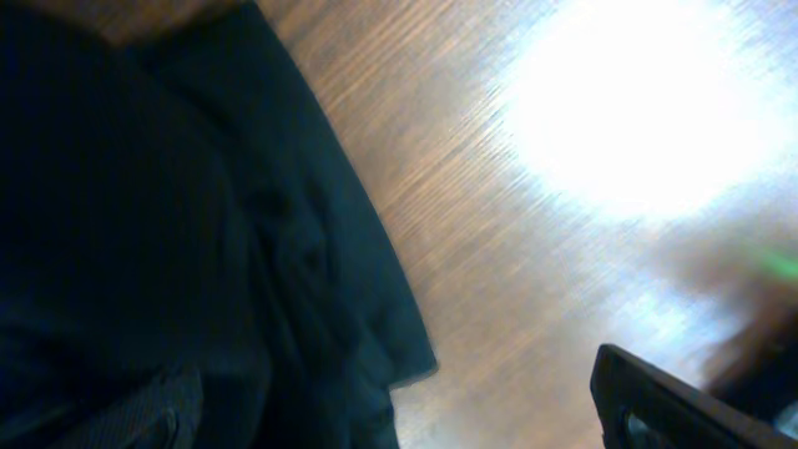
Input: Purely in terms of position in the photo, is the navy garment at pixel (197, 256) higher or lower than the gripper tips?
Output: higher
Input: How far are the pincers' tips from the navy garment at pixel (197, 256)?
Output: 9.9 cm
